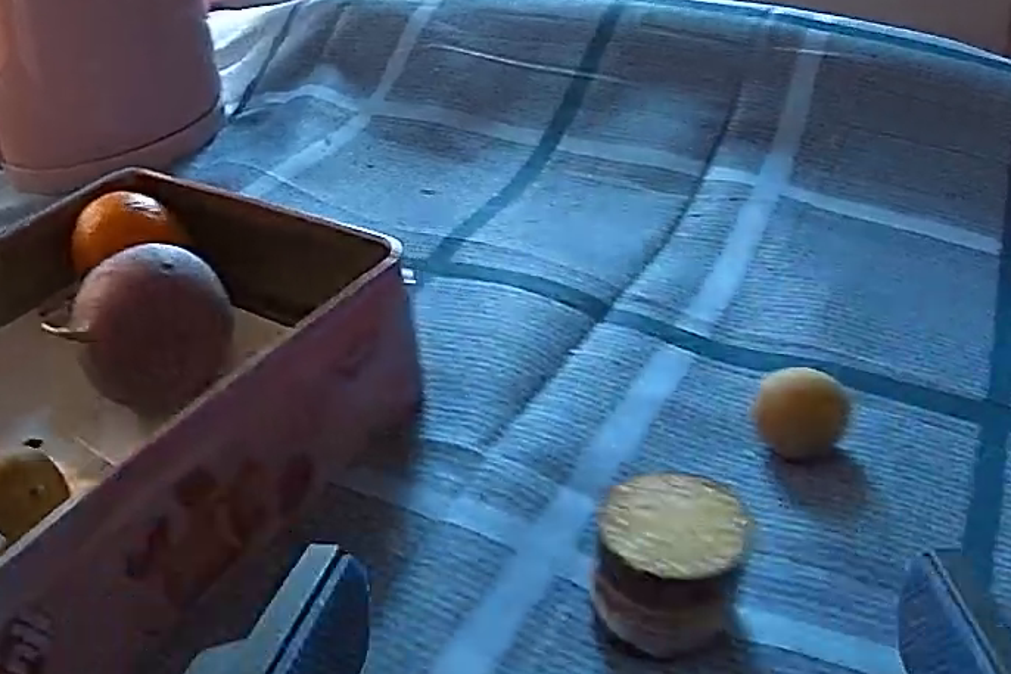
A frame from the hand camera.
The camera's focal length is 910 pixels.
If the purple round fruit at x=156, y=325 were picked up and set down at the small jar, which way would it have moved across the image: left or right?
right

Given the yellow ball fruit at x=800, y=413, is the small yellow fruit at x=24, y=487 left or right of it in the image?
left

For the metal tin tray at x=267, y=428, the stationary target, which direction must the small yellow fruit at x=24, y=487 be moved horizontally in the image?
right

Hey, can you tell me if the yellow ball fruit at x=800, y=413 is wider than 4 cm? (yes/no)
no

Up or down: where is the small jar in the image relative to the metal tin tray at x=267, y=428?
down

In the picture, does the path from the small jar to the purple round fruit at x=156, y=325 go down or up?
up

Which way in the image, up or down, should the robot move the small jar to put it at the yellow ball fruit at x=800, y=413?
up

